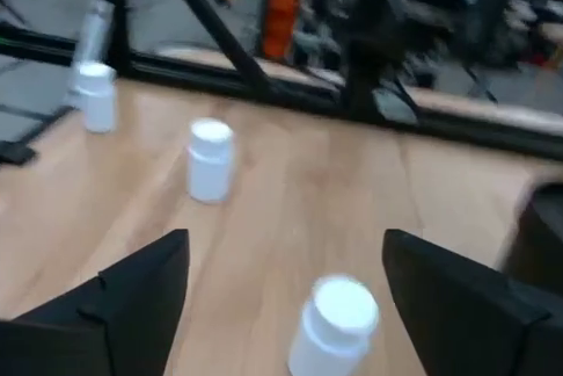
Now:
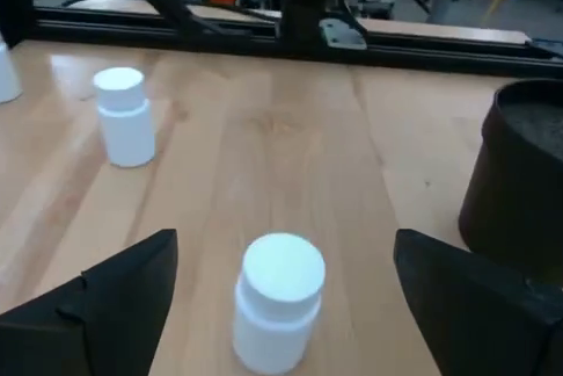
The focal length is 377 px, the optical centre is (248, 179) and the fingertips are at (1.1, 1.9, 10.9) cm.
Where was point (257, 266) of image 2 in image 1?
[324, 300]
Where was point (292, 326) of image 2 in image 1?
[345, 352]
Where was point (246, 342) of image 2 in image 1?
[299, 361]
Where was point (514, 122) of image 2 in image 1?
[543, 211]
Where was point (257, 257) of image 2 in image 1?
[325, 292]
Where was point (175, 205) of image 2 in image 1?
[244, 240]
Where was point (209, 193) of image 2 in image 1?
[271, 233]
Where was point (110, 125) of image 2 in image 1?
[198, 167]
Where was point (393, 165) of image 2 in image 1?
[432, 228]
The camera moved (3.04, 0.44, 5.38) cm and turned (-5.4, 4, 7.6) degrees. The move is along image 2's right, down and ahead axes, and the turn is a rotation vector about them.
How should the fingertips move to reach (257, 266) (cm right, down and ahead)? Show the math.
Same point in image 1: (324, 300)
Lens distortion: small
Corrected for the turn = (324, 300) rotated by (5.4, -4, -7.6) degrees = (308, 252)
Disparity in x = 308 - 257 = 51 px
Pixels from centre = 308 - 248 = 60 px
Depth = (focal length × move right - pixels from centre × move ahead) / disparity = (377 × 3.04 - 60 × 5.38) / 51 = (1146.08 - 322.8) / 51 = 823.28 / 51 = 16.1 cm
Right of the camera = (x - centre x) × depth / focal length = (257 - 248) × 16.1 / 377 = 0.4 cm
Down from the camera = (y - centre y) × depth / focal length = (266 - 179) × 16.1 / 377 = 3.7 cm
From the fingertips = (right, down, depth) - fingertips = (0.4, 3.7, 16.1) - (1.1, 1.9, 10.9) = (-0.7, 1.8, 5.2) cm
Between the fingers? no
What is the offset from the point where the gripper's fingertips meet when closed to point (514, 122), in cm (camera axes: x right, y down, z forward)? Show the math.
Same point in image 1: (543, 211)
Lens distortion: small
Corrected for the turn = (543, 211) rotated by (5.4, -4, -7.6) degrees = (502, 139)
Disparity in y = 139 - 122 = 17 px
Pixels from centre = 139 - 179 = -40 px
Depth = (focal length × move down - pixels from centre × move ahead) / disparity = (377 × 0.44 - (-40) × 5.38) / 17 = (165.88 - (-215.2)) / 17 = 381.08 / 17 = 22.4 cm
Right of the camera ≈ 16.1 cm
Down from the camera ≈ -3.4 cm
From the fingertips = (right, down, depth) - fingertips = (16.1, -3.4, 22.4) - (1.1, 1.9, 10.9) = (15.0, -5.3, 11.5) cm
Between the fingers? no
